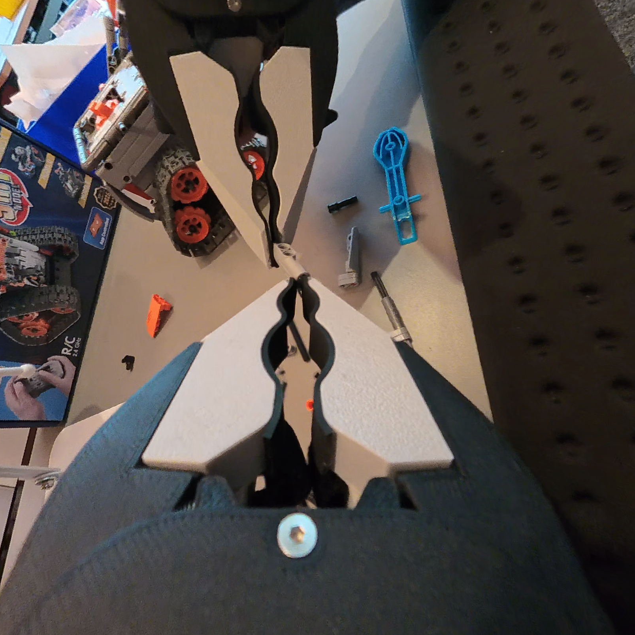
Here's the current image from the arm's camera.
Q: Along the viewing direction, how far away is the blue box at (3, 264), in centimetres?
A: about 31.6 cm
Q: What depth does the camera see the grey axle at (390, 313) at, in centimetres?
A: about 21.1 cm
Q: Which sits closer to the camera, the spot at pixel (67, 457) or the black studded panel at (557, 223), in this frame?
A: the black studded panel at (557, 223)
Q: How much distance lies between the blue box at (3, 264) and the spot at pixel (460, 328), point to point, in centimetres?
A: about 43.9 cm
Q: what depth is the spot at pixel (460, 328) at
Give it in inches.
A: about 7.7 in
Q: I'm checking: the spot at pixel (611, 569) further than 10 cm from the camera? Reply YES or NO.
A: YES
